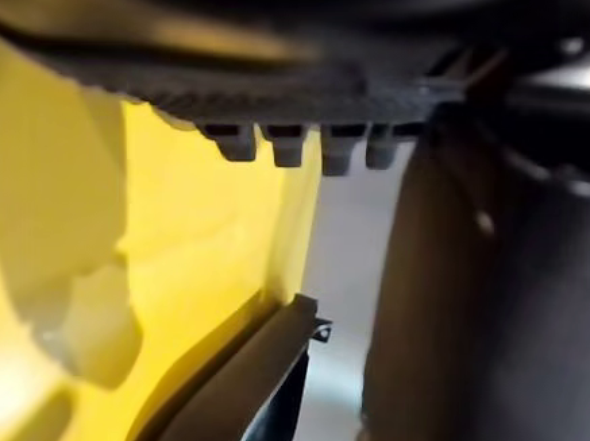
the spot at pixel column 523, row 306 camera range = 4 cm
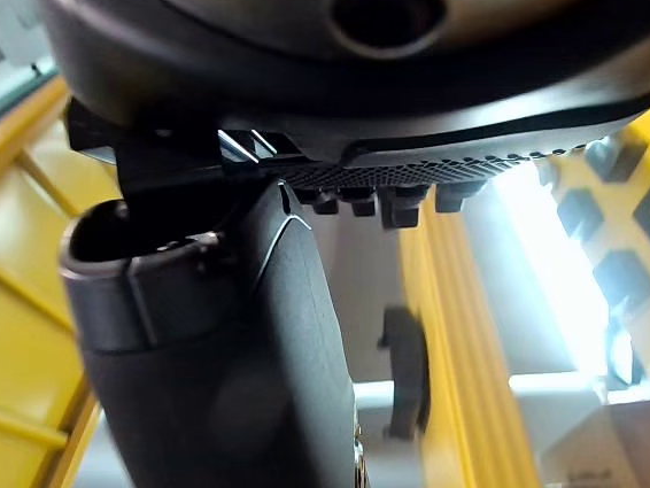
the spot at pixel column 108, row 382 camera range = 6 cm
